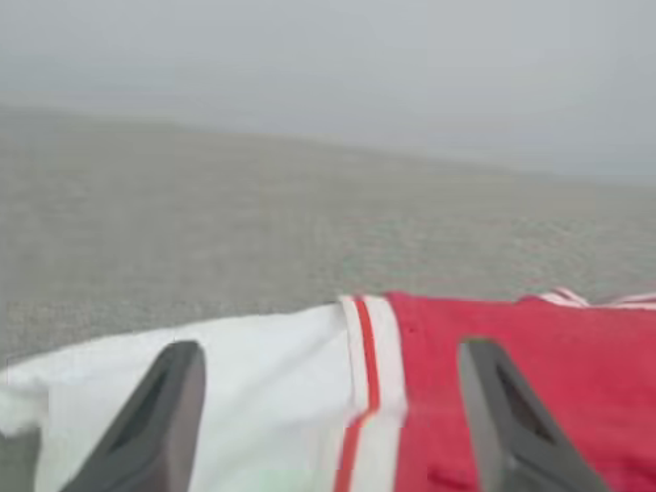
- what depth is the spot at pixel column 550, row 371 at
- 7.8 inches
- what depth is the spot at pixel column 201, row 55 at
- 19.4 inches
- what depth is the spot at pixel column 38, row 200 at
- 10.3 inches
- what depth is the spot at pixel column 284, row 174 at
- 12.6 inches
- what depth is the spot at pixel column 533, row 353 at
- 8.0 inches
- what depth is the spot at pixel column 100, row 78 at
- 19.5 inches
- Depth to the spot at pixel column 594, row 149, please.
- 23.1 inches
